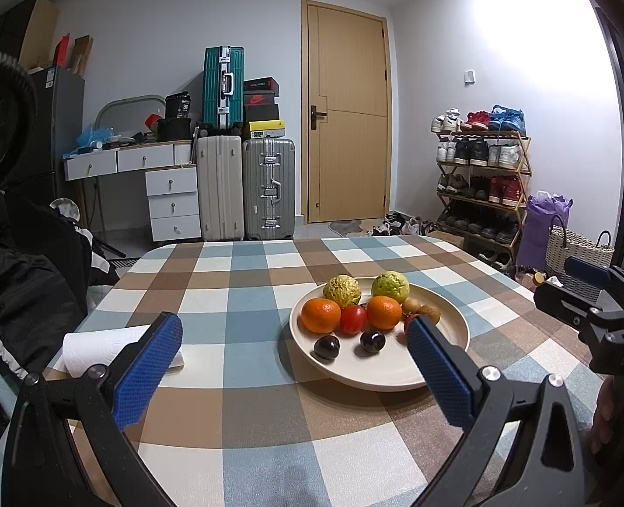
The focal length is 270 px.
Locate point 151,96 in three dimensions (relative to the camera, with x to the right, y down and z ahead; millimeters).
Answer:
(-1229, -1203, 1544)

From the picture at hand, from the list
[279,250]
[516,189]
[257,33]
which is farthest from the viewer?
[257,33]

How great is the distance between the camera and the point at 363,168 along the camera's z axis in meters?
2.43

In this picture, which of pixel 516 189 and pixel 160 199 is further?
pixel 160 199

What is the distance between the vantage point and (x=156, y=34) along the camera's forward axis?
137.5 cm

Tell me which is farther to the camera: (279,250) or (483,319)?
(279,250)

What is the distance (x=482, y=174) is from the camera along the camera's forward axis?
4.785 ft

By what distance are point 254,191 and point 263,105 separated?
0.63 metres

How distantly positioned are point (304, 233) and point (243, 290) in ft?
5.87

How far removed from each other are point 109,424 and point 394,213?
8.505ft

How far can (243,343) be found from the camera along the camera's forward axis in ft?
0.89

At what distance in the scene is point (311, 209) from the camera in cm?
240.5

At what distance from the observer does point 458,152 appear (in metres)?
1.42

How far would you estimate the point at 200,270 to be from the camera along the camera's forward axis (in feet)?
1.41

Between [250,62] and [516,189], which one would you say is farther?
[250,62]

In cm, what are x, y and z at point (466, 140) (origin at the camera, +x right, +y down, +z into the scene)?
(98.8, -68.7, 137.8)

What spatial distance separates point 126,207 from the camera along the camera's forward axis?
1.79 m

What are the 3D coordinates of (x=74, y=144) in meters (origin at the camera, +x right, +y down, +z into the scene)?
(-1.809, -0.803, 1.310)

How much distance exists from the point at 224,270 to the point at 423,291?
1.040ft

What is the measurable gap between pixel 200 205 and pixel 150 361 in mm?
1707

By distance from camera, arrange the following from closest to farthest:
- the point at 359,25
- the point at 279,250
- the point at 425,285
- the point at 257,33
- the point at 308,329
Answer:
the point at 308,329, the point at 425,285, the point at 279,250, the point at 257,33, the point at 359,25

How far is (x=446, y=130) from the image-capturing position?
1503mm

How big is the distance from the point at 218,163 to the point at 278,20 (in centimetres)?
150.1
